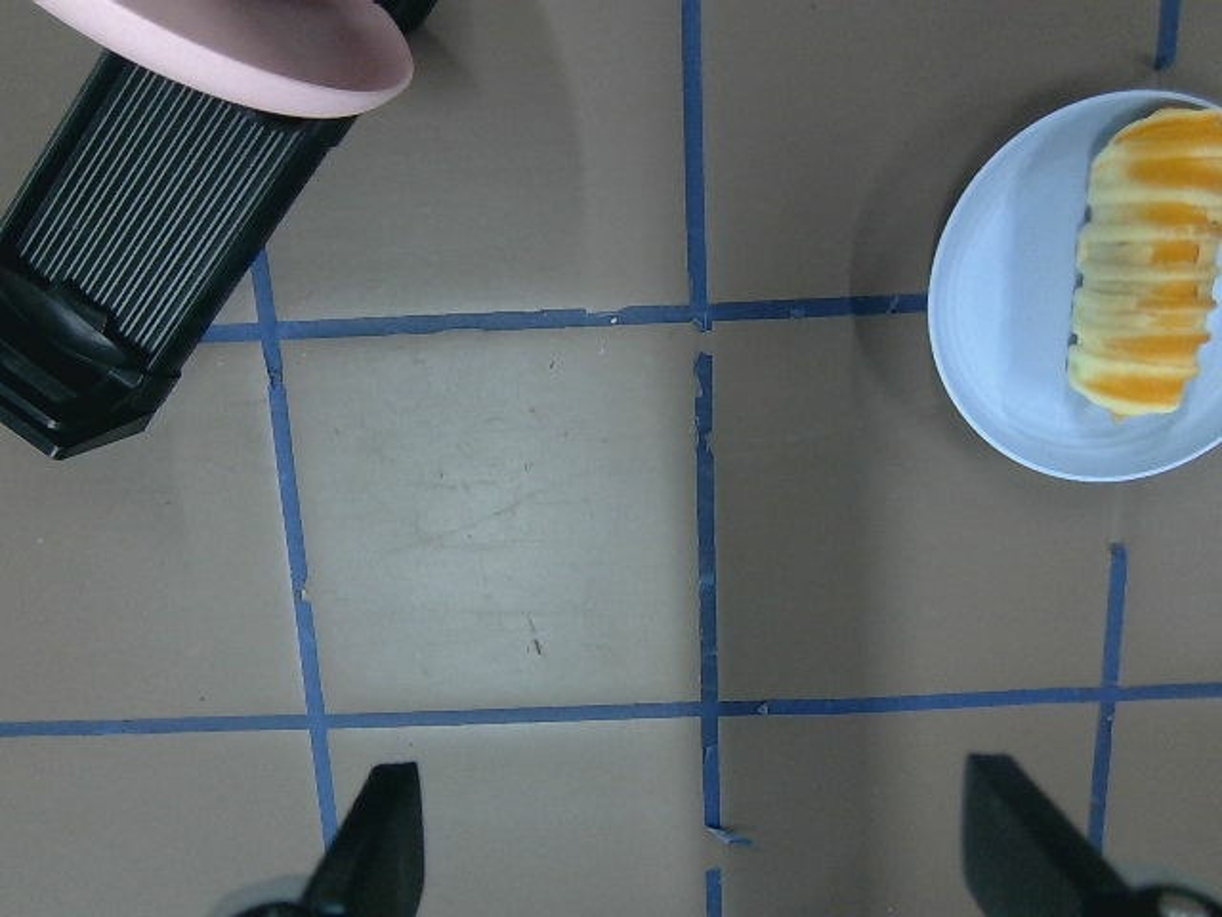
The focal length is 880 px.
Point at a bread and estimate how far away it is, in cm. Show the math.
Pixel: (1146, 258)
Edge pixels: (1135, 415), (1161, 110)
Size in pixels = sqrt((1161 - 1135)^2 + (415 - 110)^2) = 306 px
True size: about 15.0 cm
Depth = focal length * true size / size in pixels = 880 * 15.0 / 306 = 43.1 cm
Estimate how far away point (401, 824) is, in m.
0.13
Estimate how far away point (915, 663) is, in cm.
53.4
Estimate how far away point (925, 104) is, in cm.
46.2
